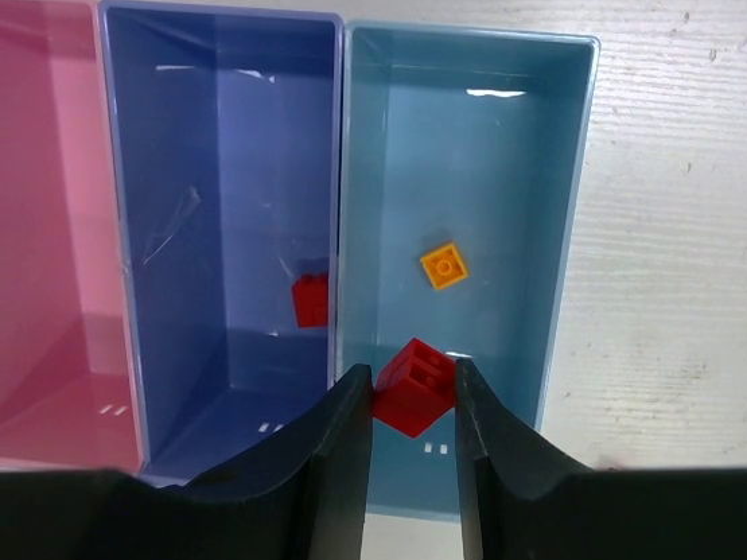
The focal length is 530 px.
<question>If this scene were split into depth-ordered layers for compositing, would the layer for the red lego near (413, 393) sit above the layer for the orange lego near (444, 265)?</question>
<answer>Yes</answer>
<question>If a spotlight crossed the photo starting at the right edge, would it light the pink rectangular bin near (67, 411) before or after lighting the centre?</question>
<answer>After</answer>
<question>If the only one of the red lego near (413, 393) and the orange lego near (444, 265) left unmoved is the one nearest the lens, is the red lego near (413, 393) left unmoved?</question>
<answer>Yes</answer>
